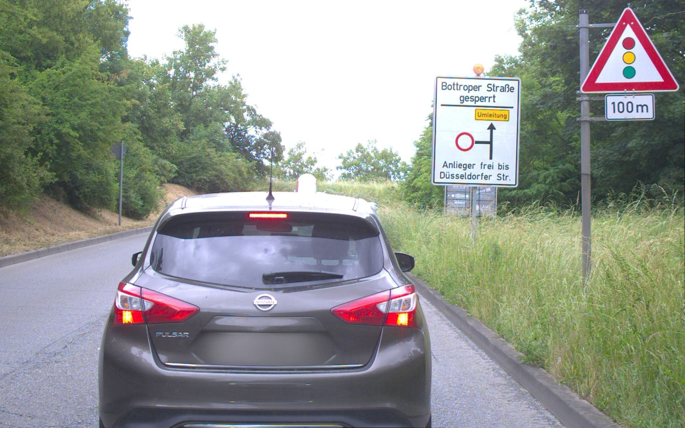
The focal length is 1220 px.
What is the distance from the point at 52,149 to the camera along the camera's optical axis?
33806mm

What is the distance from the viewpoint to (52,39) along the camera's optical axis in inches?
1396

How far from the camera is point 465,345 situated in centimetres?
1262

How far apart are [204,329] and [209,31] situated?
74247mm

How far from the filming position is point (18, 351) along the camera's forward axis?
11436mm

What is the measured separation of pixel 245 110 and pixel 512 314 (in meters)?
68.3

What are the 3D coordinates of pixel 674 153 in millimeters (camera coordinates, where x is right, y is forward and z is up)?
(9687, 35438, 1604)

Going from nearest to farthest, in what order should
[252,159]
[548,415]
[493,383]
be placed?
1. [548,415]
2. [493,383]
3. [252,159]

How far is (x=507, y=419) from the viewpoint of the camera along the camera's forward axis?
8384 mm

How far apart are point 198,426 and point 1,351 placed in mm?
6012

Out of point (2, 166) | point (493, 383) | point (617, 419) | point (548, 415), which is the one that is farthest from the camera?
point (2, 166)

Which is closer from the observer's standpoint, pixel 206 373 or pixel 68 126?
pixel 206 373

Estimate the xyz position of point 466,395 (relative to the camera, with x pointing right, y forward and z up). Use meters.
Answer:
(0.96, 9.37, -1.42)

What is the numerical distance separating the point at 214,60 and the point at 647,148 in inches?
2078

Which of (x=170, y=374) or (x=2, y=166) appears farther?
(x=2, y=166)

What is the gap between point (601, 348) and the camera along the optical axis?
840 centimetres

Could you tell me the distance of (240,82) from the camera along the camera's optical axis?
7827cm

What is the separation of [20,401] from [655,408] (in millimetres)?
4527

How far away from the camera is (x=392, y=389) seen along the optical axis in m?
6.13

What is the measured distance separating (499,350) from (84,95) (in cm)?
2603

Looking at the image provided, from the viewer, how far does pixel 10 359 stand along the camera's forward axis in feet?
35.8

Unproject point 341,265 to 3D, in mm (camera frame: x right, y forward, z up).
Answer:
(9, 6230, -281)

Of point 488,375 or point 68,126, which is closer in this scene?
point 488,375
